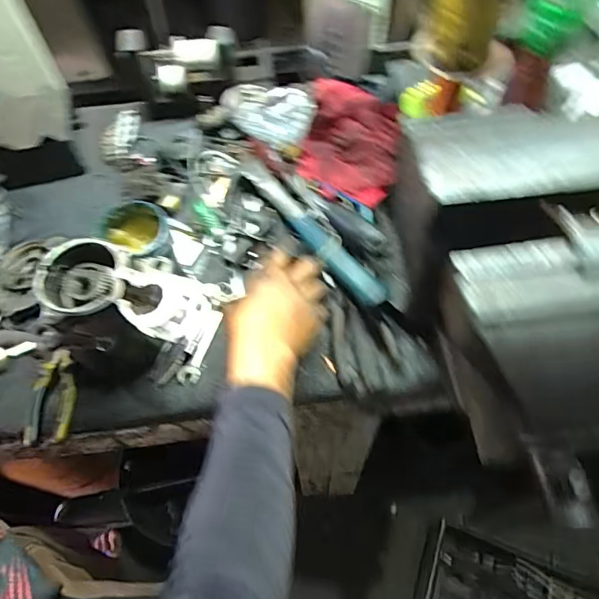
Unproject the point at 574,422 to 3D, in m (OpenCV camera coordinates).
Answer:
(0.221, 0.099, 0.379)

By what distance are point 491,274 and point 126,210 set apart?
1.524ft

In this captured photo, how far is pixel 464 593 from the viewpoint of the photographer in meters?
1.104

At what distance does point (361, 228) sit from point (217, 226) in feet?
0.749

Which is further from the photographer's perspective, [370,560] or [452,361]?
[370,560]

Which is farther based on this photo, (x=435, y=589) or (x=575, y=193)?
(x=435, y=589)

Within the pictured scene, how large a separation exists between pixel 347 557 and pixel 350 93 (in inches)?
45.81

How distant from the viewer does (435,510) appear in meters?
1.234

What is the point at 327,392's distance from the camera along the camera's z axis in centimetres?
58.6

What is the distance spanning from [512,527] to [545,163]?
1.068 metres

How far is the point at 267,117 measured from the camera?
0.754m

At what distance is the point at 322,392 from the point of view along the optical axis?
0.587 m

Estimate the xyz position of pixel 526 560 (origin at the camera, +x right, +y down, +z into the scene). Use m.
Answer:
(0.558, 0.641, 1.159)

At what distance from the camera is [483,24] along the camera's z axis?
45.4 centimetres

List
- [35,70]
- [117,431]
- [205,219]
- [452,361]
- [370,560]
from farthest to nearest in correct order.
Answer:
[370,560] > [35,70] > [205,219] > [117,431] > [452,361]

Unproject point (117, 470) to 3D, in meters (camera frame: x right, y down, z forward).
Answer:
(-0.370, 0.346, 0.957)

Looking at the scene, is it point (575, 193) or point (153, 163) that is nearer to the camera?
point (575, 193)

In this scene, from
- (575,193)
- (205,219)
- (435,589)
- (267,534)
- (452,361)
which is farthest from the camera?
(435,589)

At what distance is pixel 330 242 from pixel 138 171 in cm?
34.0

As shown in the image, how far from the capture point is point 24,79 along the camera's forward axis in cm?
88.0

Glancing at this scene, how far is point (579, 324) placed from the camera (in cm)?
32.6

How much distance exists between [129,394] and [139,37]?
0.523 m

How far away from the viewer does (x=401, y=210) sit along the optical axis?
62.5 cm
